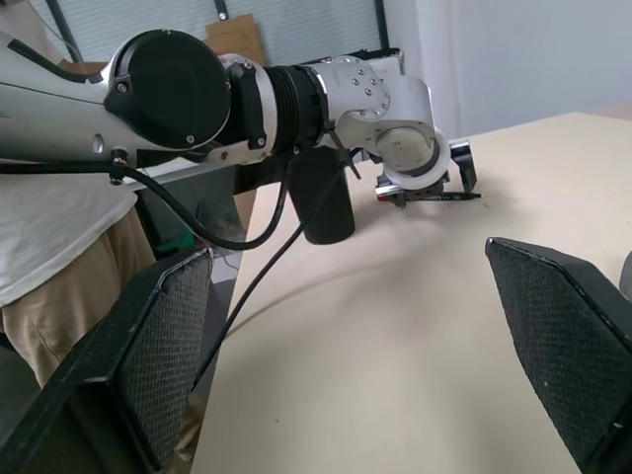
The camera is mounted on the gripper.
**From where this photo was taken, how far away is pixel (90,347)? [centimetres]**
6.0 centimetres

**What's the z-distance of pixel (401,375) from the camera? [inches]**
10.1 inches

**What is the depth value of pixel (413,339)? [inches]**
11.2 inches

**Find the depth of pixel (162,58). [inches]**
8.1 inches

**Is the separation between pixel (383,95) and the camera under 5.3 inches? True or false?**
false

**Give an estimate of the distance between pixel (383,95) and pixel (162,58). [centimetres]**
18.4 centimetres

